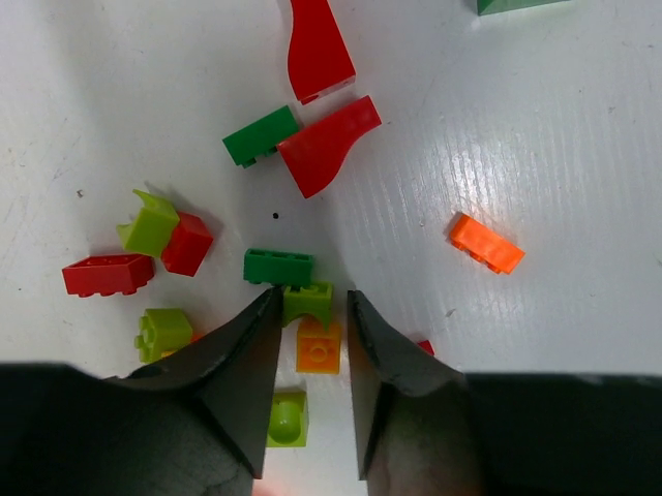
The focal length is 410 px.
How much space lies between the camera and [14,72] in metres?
0.136

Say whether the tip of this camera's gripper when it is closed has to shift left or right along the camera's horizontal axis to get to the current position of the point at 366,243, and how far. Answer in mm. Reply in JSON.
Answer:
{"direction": "right", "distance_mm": 19}

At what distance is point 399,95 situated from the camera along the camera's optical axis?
134 millimetres

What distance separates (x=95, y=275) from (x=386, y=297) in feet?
0.336

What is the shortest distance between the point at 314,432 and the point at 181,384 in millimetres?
119

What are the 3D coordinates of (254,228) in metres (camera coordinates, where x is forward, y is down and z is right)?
(0.147, -0.008, -0.027)

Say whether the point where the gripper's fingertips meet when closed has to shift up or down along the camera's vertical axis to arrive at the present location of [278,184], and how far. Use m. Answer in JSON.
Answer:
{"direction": "up", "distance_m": 0.041}

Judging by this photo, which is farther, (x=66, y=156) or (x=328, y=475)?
(x=328, y=475)

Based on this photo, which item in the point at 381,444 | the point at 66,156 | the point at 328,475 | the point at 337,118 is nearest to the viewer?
the point at 381,444

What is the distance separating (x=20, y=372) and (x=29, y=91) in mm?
144

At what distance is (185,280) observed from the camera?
0.152 meters

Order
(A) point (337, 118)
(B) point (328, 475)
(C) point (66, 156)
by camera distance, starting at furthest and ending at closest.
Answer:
(B) point (328, 475)
(C) point (66, 156)
(A) point (337, 118)

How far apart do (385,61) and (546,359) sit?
12.6cm

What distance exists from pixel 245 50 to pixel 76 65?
0.190ft

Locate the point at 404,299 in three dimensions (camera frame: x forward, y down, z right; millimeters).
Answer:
(152, 18, 28)

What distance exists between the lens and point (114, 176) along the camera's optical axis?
0.143 meters

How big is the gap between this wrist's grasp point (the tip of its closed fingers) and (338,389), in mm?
41

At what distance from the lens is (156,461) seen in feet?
0.174

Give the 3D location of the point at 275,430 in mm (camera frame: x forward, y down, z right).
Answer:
(155, 69, -21)

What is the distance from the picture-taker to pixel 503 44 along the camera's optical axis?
129mm

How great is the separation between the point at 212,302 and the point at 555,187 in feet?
0.430

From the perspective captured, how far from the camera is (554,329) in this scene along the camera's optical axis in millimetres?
153

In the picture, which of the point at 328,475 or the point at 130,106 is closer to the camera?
the point at 130,106

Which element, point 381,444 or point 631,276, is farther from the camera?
point 631,276

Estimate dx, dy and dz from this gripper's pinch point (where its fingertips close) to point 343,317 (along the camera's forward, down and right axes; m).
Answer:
(0.005, 0.008, 0.011)

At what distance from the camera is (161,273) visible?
152mm

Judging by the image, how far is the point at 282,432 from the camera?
155 mm
